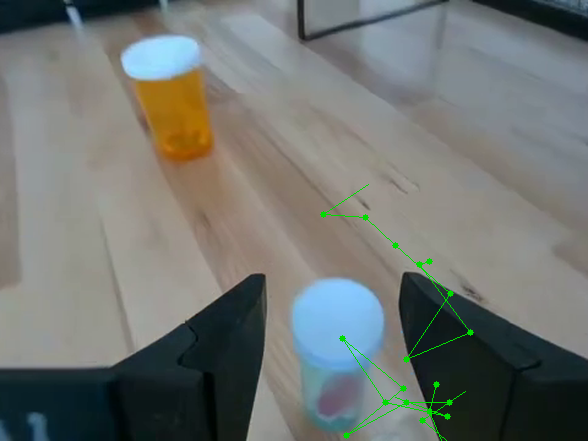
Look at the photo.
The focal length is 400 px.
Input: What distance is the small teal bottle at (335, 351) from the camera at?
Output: 10.4 cm.
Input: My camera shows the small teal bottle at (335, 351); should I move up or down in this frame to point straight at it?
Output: Move down in the image.
